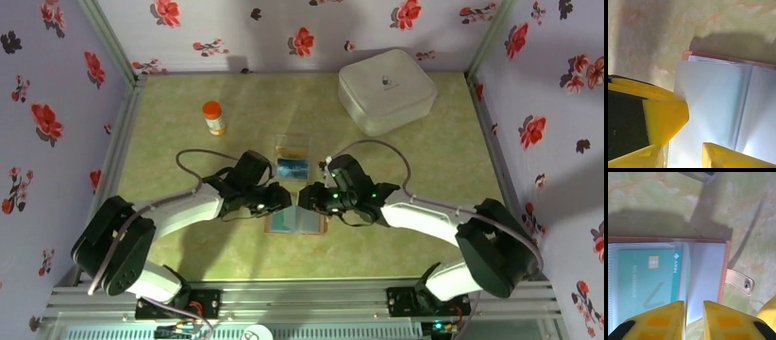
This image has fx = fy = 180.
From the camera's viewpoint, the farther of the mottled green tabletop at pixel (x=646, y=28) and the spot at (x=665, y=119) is the mottled green tabletop at pixel (x=646, y=28).
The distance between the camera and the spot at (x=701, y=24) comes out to 19.0 centimetres.
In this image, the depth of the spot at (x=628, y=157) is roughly 7.3 centimetres.
